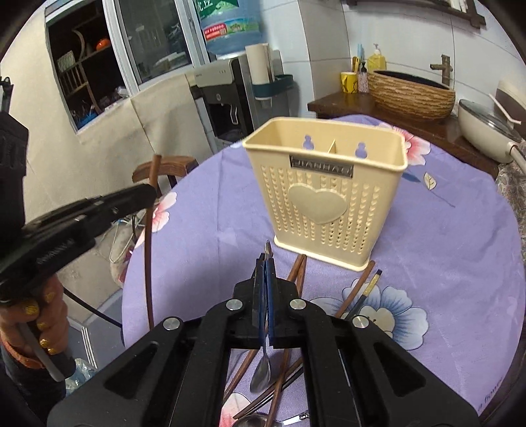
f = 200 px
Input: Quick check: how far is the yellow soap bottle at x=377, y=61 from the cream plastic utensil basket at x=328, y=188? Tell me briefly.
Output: Straight line: 1011 millimeters.
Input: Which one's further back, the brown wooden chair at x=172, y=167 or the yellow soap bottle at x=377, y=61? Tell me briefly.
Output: It's the yellow soap bottle.
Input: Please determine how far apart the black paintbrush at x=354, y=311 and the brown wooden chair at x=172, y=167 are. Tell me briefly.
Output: 555 millimeters
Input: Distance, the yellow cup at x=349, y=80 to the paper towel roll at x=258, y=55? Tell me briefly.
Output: 489 millimeters or so.
